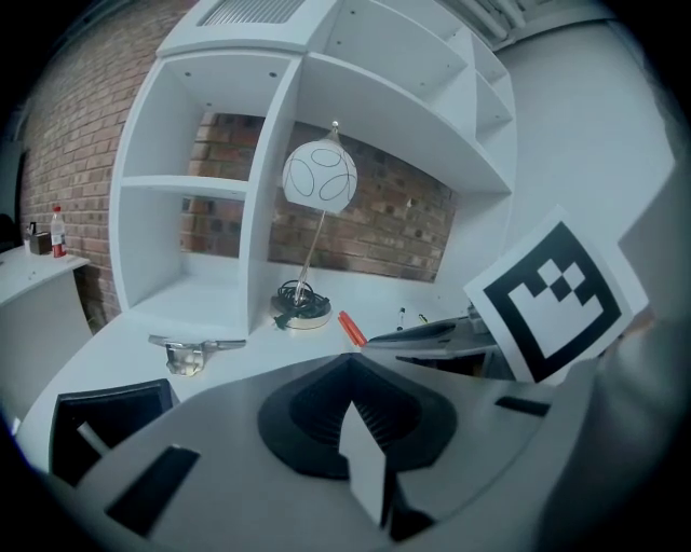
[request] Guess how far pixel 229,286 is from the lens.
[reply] 39.4 centimetres
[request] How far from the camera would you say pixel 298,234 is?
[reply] 52.4 centimetres
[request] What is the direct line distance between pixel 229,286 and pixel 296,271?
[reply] 19.7 centimetres
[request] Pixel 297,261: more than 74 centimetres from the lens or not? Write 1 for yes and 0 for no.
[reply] 0
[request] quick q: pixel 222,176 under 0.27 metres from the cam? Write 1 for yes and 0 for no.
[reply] 0
